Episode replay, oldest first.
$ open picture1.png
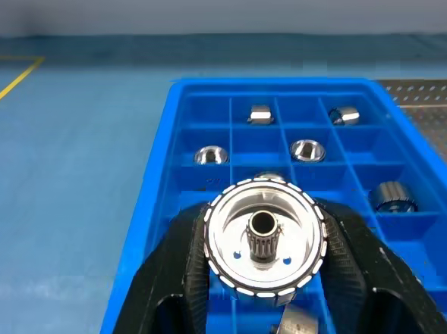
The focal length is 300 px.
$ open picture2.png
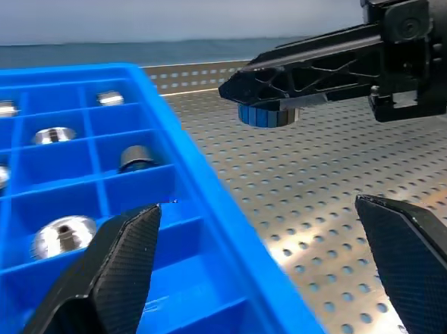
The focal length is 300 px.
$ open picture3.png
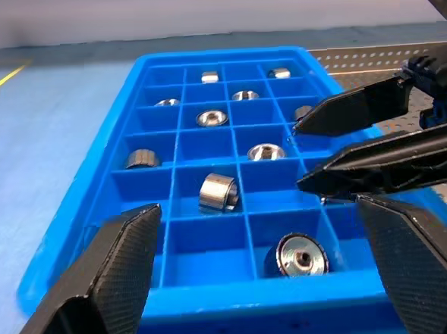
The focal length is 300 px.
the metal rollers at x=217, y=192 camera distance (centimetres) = 21.9
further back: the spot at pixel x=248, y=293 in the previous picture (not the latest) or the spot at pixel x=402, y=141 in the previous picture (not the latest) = spot at pixel x=402, y=141 in the previous picture (not the latest)
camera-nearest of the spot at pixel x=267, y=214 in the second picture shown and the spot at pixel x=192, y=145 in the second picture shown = spot at pixel x=192, y=145 in the second picture shown
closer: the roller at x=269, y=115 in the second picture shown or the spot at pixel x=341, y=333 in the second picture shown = roller at x=269, y=115 in the second picture shown
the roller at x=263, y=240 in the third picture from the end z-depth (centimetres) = 7.5
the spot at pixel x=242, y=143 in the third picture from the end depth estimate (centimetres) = 30.9
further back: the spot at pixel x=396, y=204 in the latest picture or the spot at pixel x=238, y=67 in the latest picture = spot at pixel x=238, y=67 in the latest picture
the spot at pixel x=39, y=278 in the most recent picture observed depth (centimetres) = 13.6
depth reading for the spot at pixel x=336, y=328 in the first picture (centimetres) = 7.6
